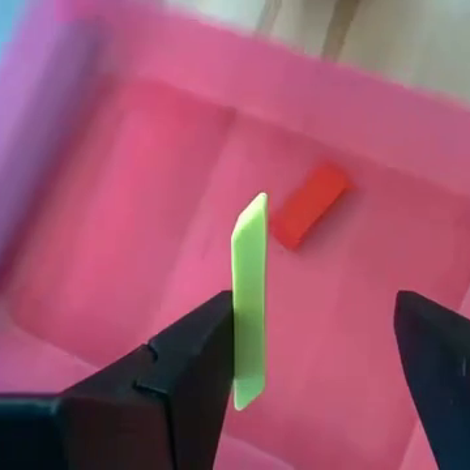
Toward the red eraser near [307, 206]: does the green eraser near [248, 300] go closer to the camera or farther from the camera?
farther

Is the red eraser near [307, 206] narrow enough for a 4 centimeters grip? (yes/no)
yes

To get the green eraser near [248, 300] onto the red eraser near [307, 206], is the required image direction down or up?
up

